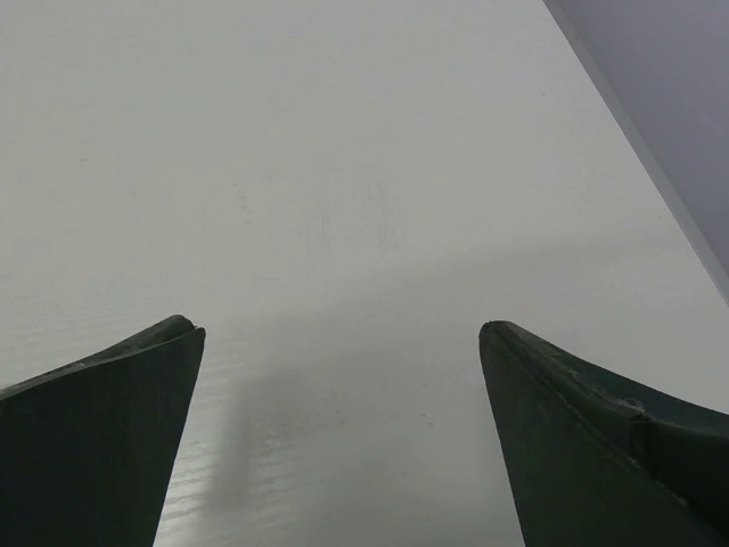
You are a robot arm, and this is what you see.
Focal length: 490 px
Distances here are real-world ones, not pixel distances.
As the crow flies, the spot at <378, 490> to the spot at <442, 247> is four inches.
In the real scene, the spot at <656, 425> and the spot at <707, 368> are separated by seven inches, point to point.
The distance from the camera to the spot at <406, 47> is twelve inches.
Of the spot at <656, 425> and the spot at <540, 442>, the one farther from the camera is the spot at <540, 442>.
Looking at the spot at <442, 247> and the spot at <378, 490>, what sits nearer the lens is the spot at <378, 490>.
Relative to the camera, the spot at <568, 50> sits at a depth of thirteen inches.
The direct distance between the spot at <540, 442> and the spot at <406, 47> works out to ten inches.
